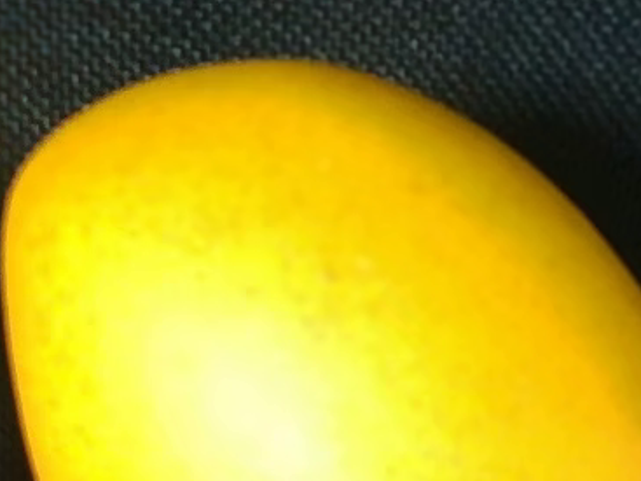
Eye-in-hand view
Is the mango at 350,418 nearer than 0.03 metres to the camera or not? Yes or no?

No.

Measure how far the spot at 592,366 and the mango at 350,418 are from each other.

About 0.021 metres.

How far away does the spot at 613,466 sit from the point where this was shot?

About 0.083 metres.

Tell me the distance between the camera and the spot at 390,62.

About 0.154 metres.

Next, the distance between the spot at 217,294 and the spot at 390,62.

About 0.080 metres.

